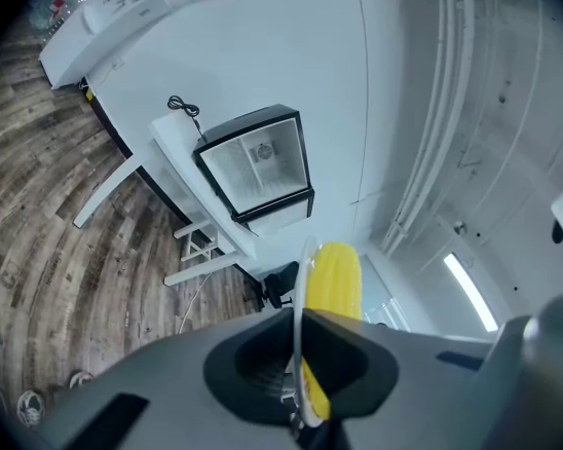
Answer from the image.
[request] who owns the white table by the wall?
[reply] can't tell from the photo
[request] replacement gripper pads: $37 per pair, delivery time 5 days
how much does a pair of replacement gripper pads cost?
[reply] a pair costs $37.
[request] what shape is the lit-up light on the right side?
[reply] it's a long, thin rectangle.
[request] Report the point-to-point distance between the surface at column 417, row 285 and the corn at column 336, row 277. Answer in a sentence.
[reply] Measured point to point, the surface at column 417, row 285 and the corn at column 336, row 277 are 3.50 meters apart.
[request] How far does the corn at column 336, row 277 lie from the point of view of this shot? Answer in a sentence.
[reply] The estimated depth of the corn at column 336, row 277 from the camera is 0.11 meters.
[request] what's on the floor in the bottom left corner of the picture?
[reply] someone's shoes
